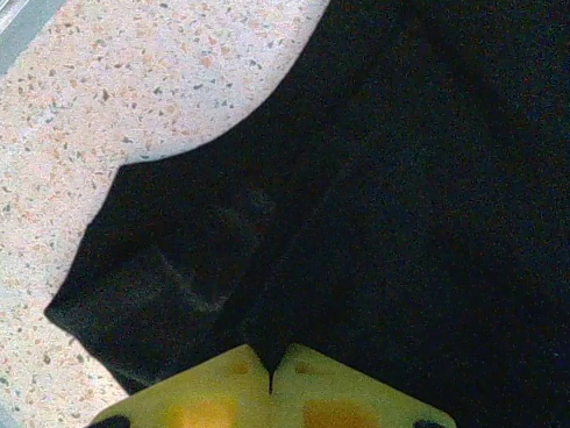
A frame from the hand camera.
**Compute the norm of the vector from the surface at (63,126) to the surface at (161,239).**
approx. 65 mm

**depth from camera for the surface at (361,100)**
approx. 168 mm

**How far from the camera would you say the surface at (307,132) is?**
approx. 171 mm

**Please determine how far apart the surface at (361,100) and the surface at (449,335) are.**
approx. 88 mm

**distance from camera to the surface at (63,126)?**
approx. 187 mm

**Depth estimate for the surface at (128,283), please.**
approx. 177 mm

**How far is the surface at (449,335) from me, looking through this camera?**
approx. 157 mm

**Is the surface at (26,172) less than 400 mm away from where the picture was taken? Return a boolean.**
true

